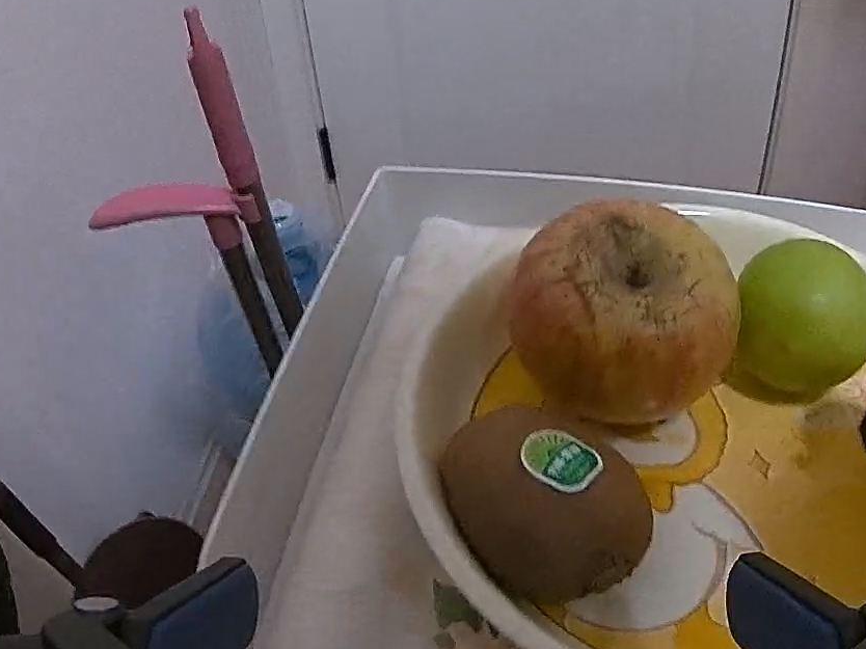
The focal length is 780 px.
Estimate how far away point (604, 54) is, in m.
1.095
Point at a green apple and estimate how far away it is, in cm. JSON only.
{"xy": [805, 295], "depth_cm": 23.1}
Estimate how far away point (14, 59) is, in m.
0.591
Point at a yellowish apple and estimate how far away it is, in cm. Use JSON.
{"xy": [620, 291], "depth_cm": 21.3}
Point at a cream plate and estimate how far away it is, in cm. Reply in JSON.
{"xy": [736, 474], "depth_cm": 24.0}
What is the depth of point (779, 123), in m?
1.125
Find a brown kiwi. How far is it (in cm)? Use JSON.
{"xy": [551, 511], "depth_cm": 19.1}
